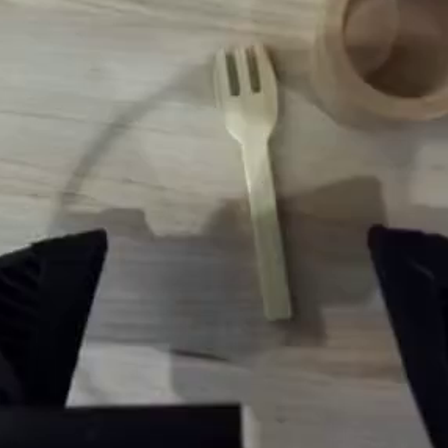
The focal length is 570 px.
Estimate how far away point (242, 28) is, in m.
0.237
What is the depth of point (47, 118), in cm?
24.3
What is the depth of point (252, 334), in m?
0.244
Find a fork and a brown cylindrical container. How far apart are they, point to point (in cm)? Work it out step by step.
Fork: at (245, 71), depth ≈ 23.5 cm
Brown cylindrical container: at (411, 36), depth ≈ 21.8 cm
Gap across the image ≈ 6.4 cm
Depth gap = 23.5 - 21.8 = 1.7 cm
Distance = sqrt(gap across the image^2 + depth gap^2) = sqrt(6.4^2 + 1.7^2) = 6.6 cm
